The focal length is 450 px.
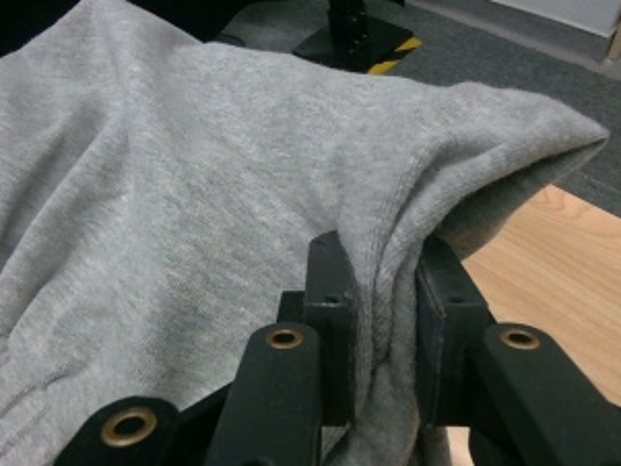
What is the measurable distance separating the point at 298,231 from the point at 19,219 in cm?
9.3

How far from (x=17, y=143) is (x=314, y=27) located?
1585 mm

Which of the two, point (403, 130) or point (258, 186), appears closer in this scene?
point (403, 130)

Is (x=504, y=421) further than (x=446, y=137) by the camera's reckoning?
No

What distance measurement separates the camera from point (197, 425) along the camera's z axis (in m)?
0.062

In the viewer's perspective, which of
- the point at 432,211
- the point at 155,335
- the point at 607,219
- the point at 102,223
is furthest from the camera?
the point at 607,219

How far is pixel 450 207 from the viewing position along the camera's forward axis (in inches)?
3.55

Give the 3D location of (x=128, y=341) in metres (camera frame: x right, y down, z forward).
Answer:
(-0.047, 0.028, 0.119)

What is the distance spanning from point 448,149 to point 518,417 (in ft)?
0.184

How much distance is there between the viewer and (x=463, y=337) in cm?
7.3

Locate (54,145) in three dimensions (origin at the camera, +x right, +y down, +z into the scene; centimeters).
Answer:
(-8.4, -2.9, 15.1)

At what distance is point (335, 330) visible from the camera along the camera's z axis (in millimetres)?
75

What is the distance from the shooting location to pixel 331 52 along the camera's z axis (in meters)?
1.502

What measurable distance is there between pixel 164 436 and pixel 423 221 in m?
0.060

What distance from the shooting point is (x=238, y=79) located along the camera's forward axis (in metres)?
0.160

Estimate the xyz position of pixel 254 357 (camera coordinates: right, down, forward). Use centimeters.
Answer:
(-0.8, 1.8, 6.6)

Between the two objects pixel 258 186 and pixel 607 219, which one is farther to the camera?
pixel 607 219

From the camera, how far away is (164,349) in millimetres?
114

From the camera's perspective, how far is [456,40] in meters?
1.435

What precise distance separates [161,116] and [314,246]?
83 mm

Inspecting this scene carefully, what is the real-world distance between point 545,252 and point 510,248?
0.025 meters

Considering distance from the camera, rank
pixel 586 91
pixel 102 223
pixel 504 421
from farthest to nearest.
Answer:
pixel 586 91
pixel 102 223
pixel 504 421

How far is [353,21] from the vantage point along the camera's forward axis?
4.627ft
